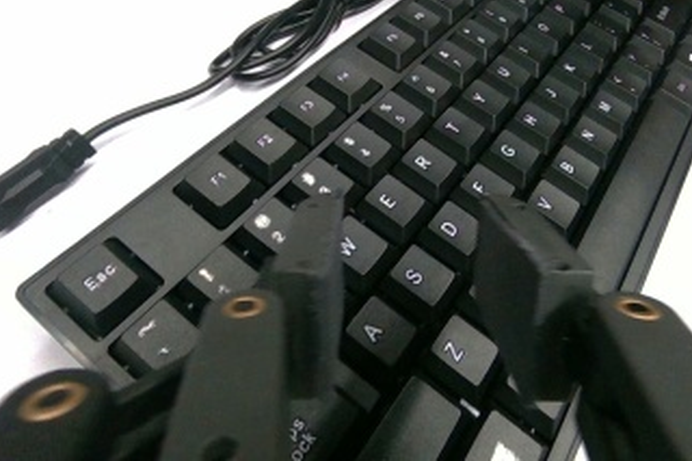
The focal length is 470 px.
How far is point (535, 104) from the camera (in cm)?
16.8
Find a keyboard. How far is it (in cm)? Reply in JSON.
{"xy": [524, 87], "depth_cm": 17.5}
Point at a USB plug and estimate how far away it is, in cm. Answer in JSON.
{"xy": [14, 193], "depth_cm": 13.1}
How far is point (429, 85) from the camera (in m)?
0.16
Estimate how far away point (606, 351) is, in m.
0.06
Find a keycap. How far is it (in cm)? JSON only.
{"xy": [154, 343], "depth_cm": 10.5}
